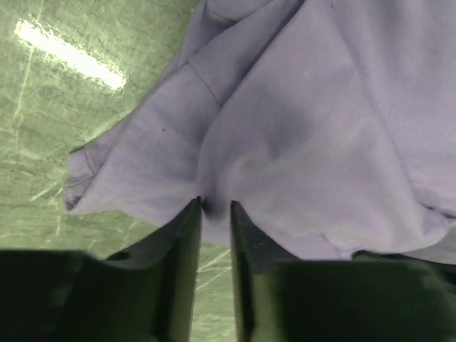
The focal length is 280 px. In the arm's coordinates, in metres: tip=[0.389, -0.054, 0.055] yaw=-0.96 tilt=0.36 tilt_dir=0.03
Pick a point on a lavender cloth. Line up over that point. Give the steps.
Lavender cloth: pixel (299, 142)
Where the gripper would land: (211, 187)
Gap right in the picture ≈ 0.053 m
Gap up in the picture ≈ 0.022 m
Picture right, in the arm's axes = (cos(yaw), sin(yaw)) = (cos(-0.96), sin(-0.96)) = (0.574, -0.819)
Picture up, in the arm's axes = (-sin(yaw), cos(yaw)) = (0.819, 0.574)
Move = gap right × picture right + gap up × picture up = 0.053 × (0.574, -0.819) + 0.022 × (0.819, 0.574) = (0.048, -0.031) m
Goal = tip + move = (0.389, -0.054) + (0.048, -0.031) = (0.437, -0.085) m
Distance to move = √(0.048² + (-0.031)²) = 0.057 m
Lined up already (within 0.02 m)? 0.057 ≥ 0.02, so no
